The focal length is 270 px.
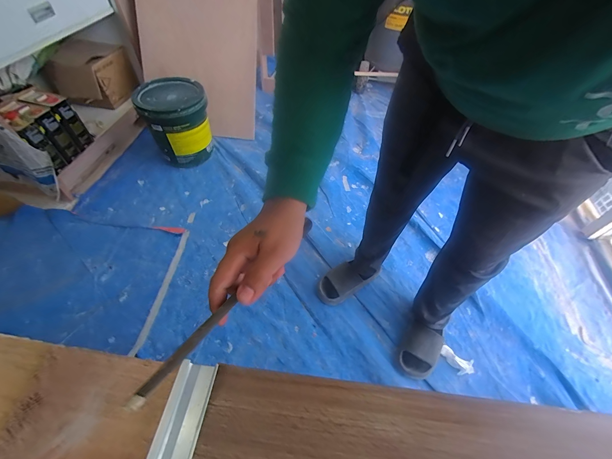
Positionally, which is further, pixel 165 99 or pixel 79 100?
pixel 79 100

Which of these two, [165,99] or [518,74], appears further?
[165,99]

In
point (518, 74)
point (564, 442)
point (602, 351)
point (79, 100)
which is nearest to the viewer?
point (518, 74)

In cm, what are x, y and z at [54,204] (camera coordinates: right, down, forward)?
(-109.6, -11.0, 117.4)

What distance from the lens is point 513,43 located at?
0.19m

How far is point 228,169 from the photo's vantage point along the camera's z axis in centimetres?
131.8

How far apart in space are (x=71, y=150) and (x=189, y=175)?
1.550ft

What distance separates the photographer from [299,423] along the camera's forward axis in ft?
0.78

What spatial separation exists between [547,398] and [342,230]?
839 mm

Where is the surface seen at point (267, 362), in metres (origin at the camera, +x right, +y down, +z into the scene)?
(-0.124, 0.432, 0.876)

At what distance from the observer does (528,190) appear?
44.0cm

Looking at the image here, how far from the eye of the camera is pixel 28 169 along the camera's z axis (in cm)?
100.1

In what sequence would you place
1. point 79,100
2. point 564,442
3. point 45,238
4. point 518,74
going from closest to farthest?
point 518,74, point 564,442, point 45,238, point 79,100

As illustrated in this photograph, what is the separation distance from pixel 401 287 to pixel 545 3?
950mm

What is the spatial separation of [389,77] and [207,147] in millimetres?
1181

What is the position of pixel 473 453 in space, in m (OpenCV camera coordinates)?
(0.145, 0.194, 0.233)

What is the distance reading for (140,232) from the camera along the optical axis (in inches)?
43.12

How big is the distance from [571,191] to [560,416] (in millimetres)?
333

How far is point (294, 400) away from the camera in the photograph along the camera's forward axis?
249 millimetres

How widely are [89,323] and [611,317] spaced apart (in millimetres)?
1829

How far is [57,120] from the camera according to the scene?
42.07 inches

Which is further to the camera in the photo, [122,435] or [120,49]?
[120,49]

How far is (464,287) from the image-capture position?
0.68m
